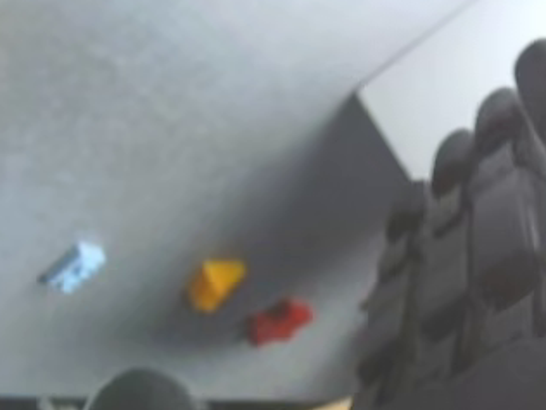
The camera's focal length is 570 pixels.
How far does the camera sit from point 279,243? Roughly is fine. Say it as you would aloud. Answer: four hundred thirty-four millimetres
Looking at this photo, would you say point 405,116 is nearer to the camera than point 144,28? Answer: no
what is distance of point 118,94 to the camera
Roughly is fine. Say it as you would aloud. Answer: two hundred eighty-five millimetres
